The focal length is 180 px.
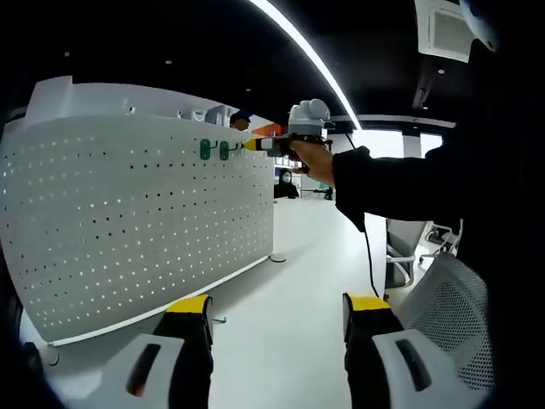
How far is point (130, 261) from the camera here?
232 mm

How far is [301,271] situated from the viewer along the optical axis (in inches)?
18.85

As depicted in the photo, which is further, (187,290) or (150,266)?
(187,290)

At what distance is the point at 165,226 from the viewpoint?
291 millimetres

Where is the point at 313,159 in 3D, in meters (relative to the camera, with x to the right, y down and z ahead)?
(0.073, -0.080, 0.314)

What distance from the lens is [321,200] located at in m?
1.98

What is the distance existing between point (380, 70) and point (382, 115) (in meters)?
2.10

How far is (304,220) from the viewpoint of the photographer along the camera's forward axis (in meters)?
1.05

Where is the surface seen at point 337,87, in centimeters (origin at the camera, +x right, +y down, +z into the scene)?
(109.6, -200.1, 249.2)

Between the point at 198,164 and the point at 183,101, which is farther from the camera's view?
the point at 183,101

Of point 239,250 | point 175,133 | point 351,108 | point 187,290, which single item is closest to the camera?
point 175,133

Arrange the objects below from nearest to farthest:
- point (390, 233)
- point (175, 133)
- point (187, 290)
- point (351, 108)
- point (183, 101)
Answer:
point (175, 133), point (187, 290), point (390, 233), point (183, 101), point (351, 108)

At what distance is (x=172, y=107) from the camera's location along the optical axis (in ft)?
7.74

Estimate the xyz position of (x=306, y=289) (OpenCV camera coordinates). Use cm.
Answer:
(7.8, 19.9, 39.0)

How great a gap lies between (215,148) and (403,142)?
588.3cm

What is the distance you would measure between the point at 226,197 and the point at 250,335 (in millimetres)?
292

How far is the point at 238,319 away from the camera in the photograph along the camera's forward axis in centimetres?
29.0

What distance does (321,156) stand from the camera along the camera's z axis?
0.31m

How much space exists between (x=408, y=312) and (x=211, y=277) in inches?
16.34

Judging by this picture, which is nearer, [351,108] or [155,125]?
[155,125]

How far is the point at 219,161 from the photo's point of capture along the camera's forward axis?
1.242 feet

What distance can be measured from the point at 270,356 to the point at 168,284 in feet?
0.77

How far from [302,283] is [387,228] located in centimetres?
116.4
